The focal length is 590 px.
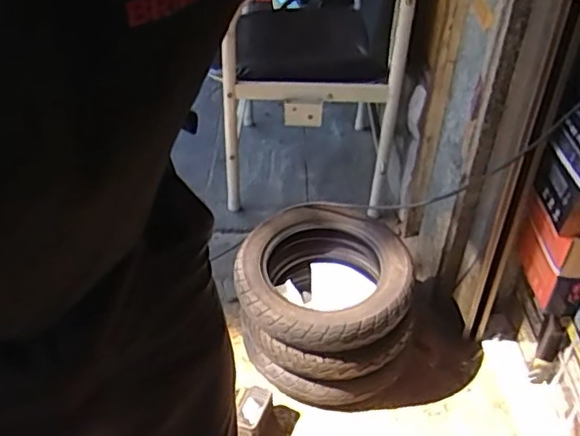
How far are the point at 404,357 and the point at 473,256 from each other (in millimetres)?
271

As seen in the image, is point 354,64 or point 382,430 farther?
point 354,64

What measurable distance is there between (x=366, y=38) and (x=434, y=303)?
662 millimetres

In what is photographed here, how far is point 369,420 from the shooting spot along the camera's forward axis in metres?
1.229

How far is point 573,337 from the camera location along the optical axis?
3.828ft

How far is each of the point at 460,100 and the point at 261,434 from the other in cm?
79.8

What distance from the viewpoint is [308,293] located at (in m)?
1.379

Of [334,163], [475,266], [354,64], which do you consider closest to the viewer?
[475,266]

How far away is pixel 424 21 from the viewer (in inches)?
54.38

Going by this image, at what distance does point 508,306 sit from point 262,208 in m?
0.670

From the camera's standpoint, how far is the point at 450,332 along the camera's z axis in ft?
4.521

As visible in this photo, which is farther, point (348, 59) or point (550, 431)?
point (348, 59)

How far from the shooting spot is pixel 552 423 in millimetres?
1201

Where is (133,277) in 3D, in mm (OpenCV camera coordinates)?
(-125, 48, 458)

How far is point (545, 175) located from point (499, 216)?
12.0cm

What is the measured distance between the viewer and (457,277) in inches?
53.59

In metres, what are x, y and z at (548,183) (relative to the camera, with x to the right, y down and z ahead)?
(0.473, -0.062, 1.126)

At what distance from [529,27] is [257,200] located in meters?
0.851

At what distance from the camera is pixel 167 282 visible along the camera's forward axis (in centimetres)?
49.9

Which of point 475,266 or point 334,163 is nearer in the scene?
point 475,266

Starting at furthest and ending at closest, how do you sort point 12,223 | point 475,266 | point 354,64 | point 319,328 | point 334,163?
point 334,163 → point 354,64 → point 475,266 → point 319,328 → point 12,223

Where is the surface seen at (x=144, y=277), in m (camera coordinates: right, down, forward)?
(-0.119, 0.049, 0.469)

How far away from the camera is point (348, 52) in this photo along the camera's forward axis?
1.478 meters
